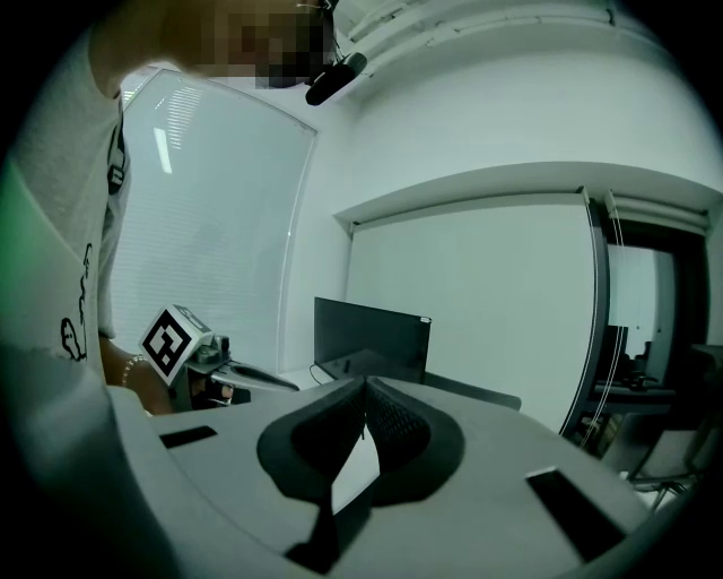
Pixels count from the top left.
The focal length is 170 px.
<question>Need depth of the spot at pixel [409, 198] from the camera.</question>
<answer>Roughly 81.2 cm</answer>
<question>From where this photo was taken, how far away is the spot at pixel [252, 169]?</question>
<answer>Roughly 75.0 cm</answer>
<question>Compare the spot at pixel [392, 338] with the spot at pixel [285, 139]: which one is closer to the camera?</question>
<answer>The spot at pixel [392, 338]</answer>
